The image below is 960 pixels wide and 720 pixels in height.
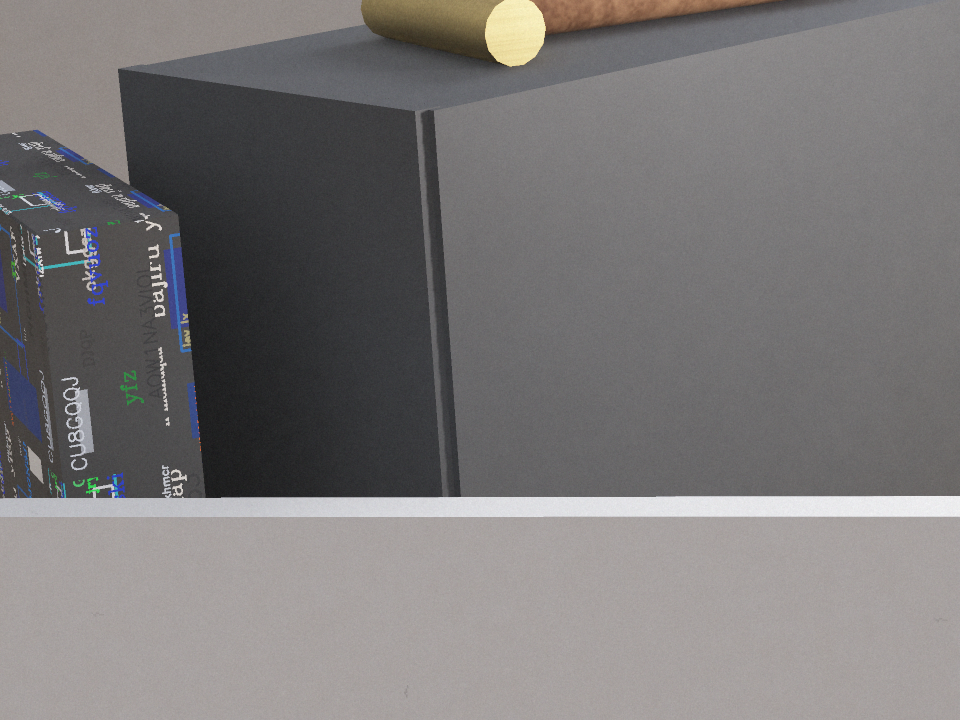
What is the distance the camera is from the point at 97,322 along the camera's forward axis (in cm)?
94.6

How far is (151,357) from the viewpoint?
3.139 feet

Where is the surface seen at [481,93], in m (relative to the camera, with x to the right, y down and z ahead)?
(0.001, -0.098, 0.970)

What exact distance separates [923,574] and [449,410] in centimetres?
20.6

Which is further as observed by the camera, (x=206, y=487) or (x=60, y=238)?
(x=206, y=487)

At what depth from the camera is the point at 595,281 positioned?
1009mm

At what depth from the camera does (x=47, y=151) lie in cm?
108.2

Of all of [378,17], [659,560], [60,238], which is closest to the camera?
[659,560]

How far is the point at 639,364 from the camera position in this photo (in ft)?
3.385

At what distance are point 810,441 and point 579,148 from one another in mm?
191

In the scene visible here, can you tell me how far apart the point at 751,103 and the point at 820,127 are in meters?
0.043

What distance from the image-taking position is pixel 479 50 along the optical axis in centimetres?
102.7

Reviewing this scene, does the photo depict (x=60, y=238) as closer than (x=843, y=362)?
Yes

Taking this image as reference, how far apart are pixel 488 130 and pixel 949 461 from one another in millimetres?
321

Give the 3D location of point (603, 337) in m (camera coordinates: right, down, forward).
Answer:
(0.048, -0.009, 1.016)

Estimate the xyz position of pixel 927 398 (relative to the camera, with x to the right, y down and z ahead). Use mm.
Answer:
(195, 17, 1154)

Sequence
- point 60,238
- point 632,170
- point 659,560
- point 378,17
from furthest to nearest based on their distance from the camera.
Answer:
point 378,17
point 632,170
point 60,238
point 659,560

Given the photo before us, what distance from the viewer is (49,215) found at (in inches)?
37.72

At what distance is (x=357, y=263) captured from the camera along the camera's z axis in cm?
98.7

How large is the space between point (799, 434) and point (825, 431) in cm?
1.6

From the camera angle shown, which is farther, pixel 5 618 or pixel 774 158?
pixel 774 158

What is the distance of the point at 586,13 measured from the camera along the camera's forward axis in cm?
108.6

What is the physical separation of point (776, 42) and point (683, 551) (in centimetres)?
27.6
